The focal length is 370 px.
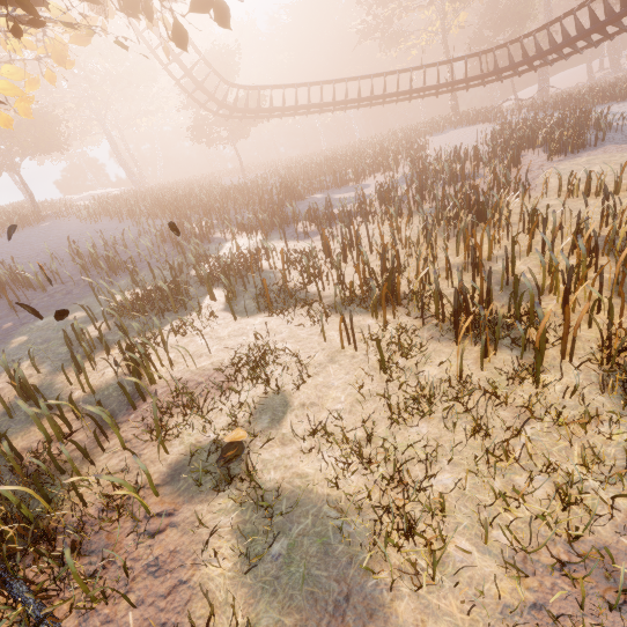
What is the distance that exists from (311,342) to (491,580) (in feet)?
17.0

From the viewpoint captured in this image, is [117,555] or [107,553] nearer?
[117,555]

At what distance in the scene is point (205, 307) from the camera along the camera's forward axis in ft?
34.0

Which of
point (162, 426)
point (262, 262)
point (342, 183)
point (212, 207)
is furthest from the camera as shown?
point (342, 183)

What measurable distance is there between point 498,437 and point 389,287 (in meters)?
4.50

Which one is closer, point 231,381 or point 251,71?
point 231,381

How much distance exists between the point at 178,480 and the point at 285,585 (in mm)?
2278

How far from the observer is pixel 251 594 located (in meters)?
3.91

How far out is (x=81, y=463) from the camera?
19.9 feet

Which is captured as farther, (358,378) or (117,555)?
(358,378)

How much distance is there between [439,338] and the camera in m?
7.33

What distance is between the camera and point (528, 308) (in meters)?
7.12

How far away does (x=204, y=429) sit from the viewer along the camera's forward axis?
6.27 metres

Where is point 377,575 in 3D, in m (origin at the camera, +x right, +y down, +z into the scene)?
(0.65, 2.67, 3.83)

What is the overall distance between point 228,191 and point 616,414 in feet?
76.3

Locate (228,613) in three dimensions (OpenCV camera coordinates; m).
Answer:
(-0.87, 3.03, 3.79)

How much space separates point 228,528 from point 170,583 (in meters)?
0.79

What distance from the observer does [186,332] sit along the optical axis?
9325 mm

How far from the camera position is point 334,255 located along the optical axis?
12464 mm

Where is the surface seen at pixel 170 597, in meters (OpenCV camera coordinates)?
(-1.55, 3.06, 4.02)

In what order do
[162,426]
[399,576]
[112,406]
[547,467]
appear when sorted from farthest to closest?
[112,406]
[162,426]
[547,467]
[399,576]

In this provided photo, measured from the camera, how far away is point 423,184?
1546 cm

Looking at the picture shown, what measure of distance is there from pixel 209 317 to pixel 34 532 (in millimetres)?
5759
